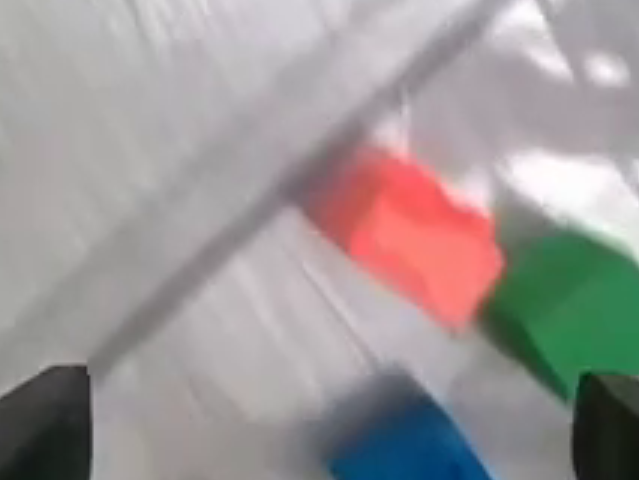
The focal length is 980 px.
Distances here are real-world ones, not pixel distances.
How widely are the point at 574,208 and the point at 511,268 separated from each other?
2.4cm

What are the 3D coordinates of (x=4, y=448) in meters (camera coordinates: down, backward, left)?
(0.017, -0.079, 0.026)

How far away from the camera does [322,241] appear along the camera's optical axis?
0.236 metres

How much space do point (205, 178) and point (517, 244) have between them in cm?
8.1

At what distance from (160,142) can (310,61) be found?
1.54 inches

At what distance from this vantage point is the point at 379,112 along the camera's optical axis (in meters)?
0.232

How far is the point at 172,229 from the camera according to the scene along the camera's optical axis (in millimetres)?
226

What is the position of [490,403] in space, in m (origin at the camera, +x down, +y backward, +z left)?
(0.043, -0.258, -0.044)

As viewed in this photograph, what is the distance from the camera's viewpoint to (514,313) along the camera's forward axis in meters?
0.227

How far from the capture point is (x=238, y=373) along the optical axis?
0.782 feet

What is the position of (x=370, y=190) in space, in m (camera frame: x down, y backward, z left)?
(-0.011, -0.210, -0.011)

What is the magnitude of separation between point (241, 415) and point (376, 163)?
0.073 metres

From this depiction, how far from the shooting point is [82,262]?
8.75 inches

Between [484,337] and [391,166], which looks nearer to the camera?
[391,166]

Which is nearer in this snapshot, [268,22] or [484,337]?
[268,22]

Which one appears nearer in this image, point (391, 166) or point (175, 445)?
point (391, 166)

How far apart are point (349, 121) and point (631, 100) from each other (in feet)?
0.239

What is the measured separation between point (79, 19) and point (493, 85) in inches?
3.88

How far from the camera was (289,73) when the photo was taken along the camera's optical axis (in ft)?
0.737

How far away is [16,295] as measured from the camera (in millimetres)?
220

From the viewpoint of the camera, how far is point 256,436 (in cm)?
24.4
